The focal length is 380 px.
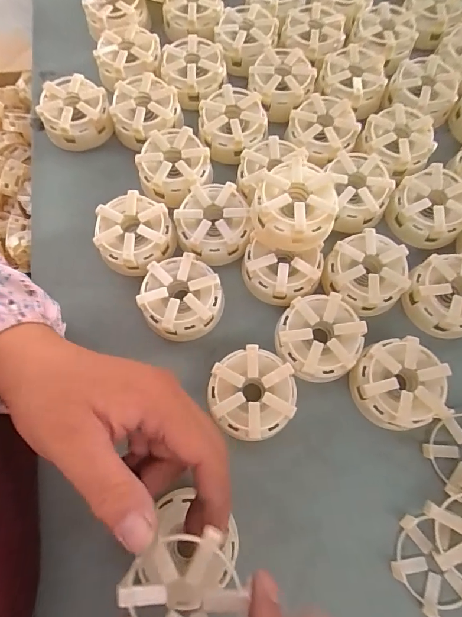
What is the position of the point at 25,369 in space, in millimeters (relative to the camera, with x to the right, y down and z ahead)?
(-111, 33, 209)

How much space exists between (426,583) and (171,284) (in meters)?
0.274

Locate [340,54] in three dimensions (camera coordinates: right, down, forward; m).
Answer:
(0.109, -0.253, 0.377)

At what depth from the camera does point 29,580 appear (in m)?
0.229

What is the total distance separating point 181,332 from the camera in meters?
0.302

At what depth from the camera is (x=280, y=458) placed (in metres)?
0.286

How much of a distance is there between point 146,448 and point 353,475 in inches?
5.97

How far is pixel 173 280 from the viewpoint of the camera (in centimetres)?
30.4

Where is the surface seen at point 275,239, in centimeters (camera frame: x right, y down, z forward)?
(3.5, -5.4, 30.1)

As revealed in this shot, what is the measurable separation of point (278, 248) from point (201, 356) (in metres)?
0.108

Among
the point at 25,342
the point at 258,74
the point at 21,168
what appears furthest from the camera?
the point at 21,168

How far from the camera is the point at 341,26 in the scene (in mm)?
376

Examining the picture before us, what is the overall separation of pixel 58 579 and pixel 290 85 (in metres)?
0.443

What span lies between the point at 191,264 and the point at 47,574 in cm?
24.2

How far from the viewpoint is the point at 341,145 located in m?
0.339

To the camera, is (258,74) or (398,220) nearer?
(398,220)

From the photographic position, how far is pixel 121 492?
0.577 ft

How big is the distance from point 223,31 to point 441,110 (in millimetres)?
228

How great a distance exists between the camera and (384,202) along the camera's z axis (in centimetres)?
33.0

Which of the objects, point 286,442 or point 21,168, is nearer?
point 286,442

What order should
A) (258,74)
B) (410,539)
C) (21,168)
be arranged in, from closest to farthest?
1. (410,539)
2. (258,74)
3. (21,168)

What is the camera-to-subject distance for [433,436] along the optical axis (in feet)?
0.940
